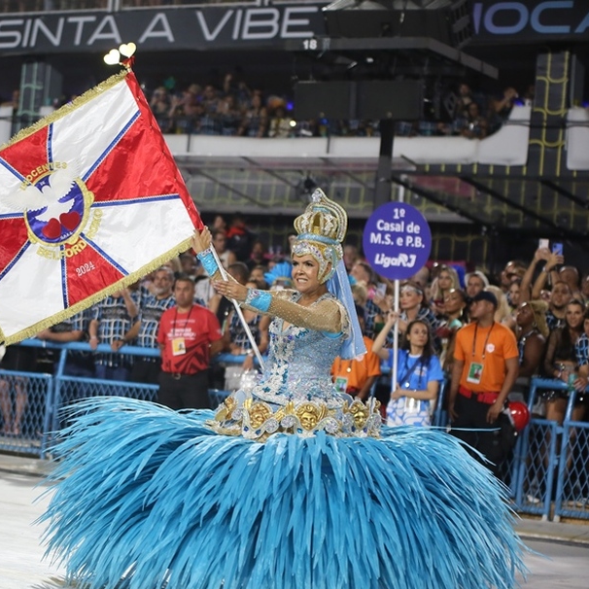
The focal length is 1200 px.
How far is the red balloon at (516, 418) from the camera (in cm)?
960.2
